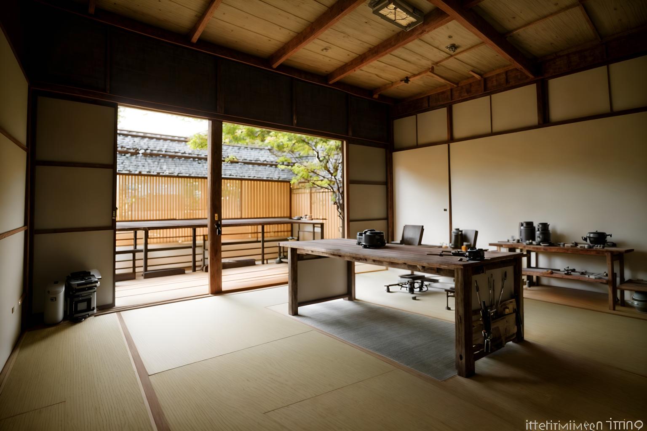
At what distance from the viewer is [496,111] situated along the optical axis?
5.84m

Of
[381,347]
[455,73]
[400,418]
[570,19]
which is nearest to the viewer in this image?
[400,418]

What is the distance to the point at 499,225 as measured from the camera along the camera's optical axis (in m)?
5.75

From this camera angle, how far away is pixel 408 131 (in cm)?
714

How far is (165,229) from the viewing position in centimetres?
822

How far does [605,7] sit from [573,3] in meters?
0.45

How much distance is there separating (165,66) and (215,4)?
48.5 inches

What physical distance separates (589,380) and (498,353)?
63 centimetres

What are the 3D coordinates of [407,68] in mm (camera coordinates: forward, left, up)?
(5746, -1443, 2508)

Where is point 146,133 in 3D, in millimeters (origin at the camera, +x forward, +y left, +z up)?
(9039, 4760, 2213)

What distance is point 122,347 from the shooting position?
9.87ft

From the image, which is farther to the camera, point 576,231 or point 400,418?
point 576,231

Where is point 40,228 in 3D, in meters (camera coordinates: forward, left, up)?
(3.68, 3.10, -0.14)

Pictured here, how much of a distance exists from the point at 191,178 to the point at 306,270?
6200 mm

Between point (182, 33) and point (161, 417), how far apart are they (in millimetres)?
4512

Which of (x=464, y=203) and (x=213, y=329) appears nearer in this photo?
(x=213, y=329)

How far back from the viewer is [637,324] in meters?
3.49

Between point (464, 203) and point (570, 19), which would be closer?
point (570, 19)

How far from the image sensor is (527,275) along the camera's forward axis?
4.87 metres

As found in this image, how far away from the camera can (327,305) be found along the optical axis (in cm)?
443

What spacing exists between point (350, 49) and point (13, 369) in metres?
5.22

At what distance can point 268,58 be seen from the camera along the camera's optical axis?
5.31 meters

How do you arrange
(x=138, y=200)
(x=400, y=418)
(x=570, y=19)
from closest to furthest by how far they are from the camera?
(x=400, y=418)
(x=570, y=19)
(x=138, y=200)
